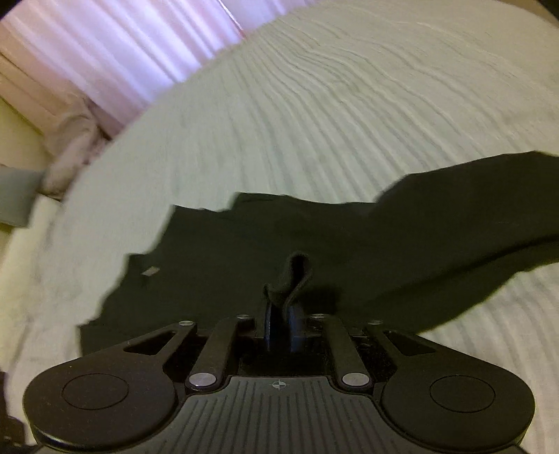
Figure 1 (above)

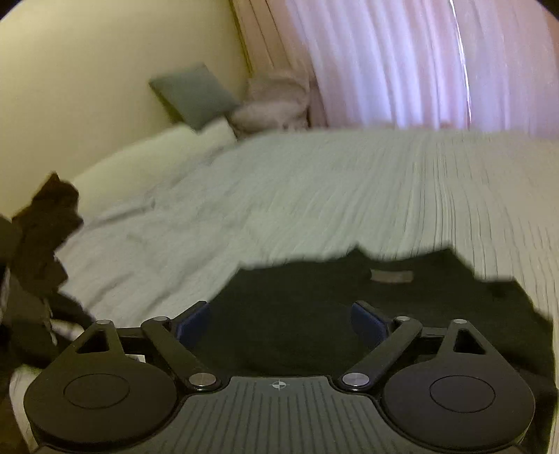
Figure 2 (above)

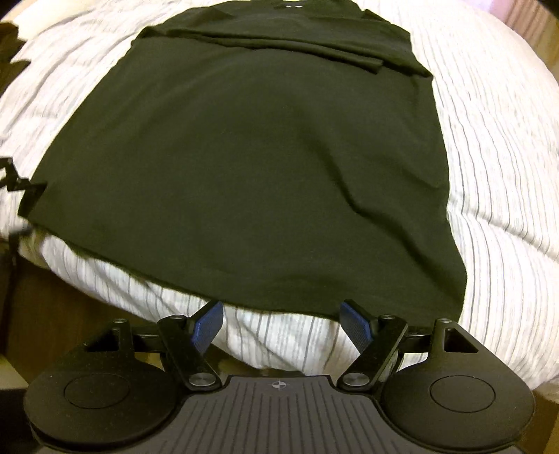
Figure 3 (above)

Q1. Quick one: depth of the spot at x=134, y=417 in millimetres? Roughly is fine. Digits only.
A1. 41

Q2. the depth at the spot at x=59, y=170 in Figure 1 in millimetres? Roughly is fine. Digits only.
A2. 948

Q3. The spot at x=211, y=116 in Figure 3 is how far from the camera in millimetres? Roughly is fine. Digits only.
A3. 267

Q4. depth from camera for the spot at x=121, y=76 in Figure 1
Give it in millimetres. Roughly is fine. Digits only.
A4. 926

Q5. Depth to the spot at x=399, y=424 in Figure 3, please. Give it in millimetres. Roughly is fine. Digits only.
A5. 41

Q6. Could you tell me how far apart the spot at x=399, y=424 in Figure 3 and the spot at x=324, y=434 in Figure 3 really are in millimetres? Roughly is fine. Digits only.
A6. 17

